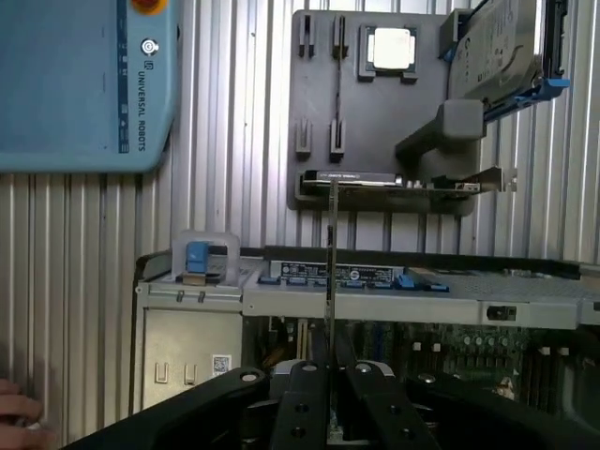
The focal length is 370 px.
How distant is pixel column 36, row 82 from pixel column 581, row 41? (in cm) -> 58.9 centimeters
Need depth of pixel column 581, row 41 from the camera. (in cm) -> 40.8 centimeters
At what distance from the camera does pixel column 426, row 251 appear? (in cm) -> 41.3 centimeters
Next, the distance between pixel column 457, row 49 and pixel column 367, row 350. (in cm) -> 32.8 centimeters
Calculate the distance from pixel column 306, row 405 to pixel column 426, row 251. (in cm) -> 35.6 centimeters
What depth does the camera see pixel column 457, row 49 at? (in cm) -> 37.7 centimeters
